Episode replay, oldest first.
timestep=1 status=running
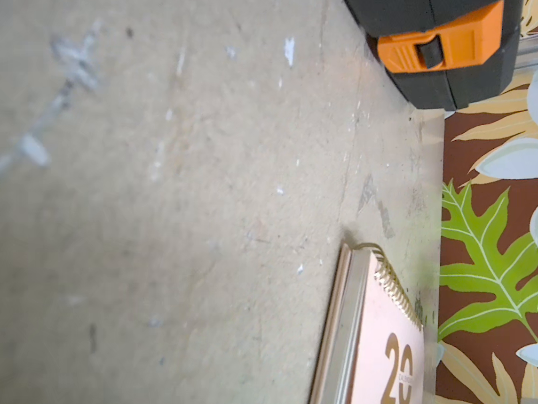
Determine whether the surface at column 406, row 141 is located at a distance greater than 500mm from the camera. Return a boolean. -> False
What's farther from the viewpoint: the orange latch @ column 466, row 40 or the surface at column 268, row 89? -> orange latch @ column 466, row 40
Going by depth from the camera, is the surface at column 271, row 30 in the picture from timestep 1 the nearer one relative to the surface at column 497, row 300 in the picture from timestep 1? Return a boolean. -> True
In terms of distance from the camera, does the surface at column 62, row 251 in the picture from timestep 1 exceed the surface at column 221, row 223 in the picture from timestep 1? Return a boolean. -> False
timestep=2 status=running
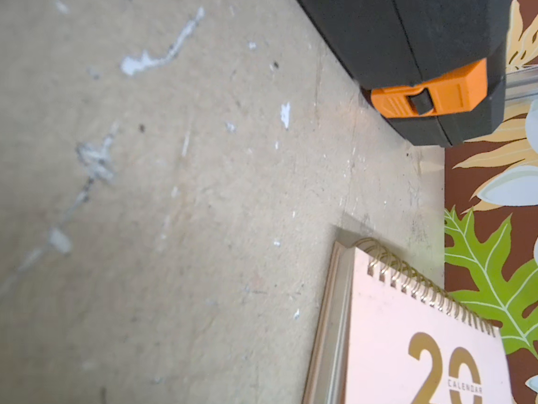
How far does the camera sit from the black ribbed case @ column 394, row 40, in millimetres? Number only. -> 124
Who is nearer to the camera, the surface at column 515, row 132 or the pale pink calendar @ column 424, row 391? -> pale pink calendar @ column 424, row 391
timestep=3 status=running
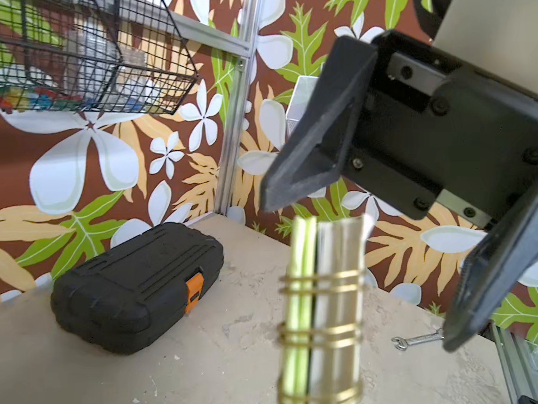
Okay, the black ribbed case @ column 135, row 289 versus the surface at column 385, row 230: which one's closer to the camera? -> black ribbed case @ column 135, row 289
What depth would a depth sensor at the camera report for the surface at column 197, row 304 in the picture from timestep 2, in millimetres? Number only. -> 76
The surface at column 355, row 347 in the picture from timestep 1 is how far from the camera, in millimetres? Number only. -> 113
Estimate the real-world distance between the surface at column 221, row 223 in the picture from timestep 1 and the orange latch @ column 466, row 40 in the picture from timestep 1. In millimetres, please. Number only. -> 142
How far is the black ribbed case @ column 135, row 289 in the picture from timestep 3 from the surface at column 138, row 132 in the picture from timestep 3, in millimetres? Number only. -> 288
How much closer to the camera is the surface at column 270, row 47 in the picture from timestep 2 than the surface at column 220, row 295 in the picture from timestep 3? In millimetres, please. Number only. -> 421
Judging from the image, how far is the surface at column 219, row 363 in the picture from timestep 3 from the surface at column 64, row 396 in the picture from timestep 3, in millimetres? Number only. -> 168
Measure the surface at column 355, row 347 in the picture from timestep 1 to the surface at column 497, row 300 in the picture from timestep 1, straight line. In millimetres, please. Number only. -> 434
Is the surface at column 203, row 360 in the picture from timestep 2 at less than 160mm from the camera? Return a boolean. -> True
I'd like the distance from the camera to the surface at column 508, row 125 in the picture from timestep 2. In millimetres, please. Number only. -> 477
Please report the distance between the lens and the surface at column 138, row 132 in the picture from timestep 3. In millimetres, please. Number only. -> 596
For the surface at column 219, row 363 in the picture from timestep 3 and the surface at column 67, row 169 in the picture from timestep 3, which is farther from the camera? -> surface at column 67, row 169 in the picture from timestep 3
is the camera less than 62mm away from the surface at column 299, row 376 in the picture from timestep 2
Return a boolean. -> False
